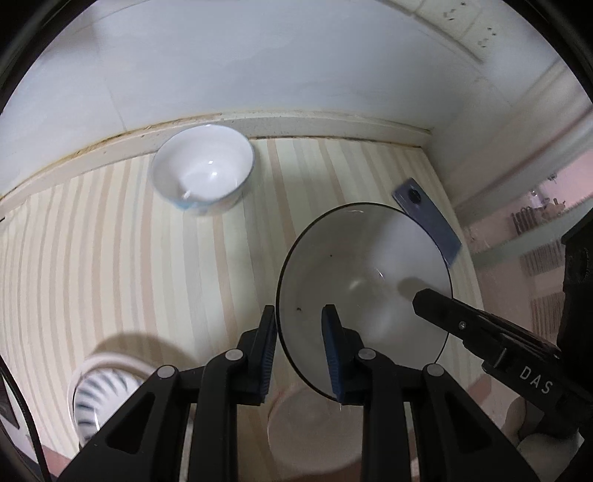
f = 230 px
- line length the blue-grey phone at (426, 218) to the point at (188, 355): 39 cm
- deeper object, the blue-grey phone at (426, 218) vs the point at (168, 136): the blue-grey phone at (426, 218)
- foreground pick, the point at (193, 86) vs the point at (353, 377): the point at (353, 377)
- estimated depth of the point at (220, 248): 25 cm
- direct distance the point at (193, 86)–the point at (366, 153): 29 cm
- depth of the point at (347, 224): 14 cm
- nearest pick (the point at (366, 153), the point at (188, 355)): the point at (188, 355)
